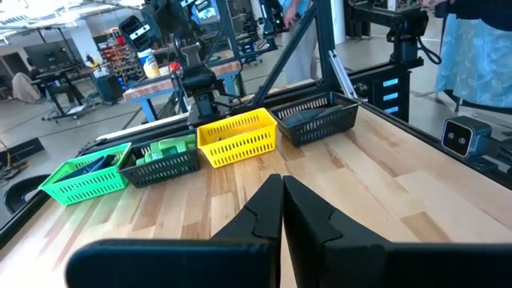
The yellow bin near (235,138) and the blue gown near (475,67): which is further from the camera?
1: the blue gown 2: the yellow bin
1
